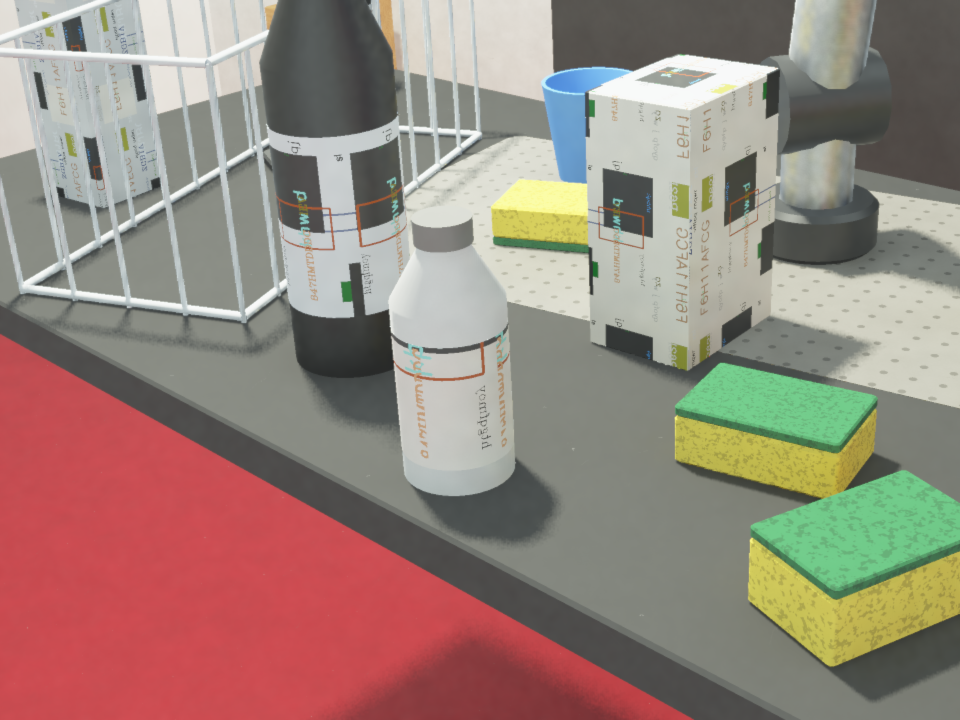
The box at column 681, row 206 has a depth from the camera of 791 mm.
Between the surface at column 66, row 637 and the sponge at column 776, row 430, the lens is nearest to the sponge at column 776, row 430.
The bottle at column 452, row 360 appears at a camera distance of 689 mm.
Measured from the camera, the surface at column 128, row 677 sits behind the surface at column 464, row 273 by 1410 mm.
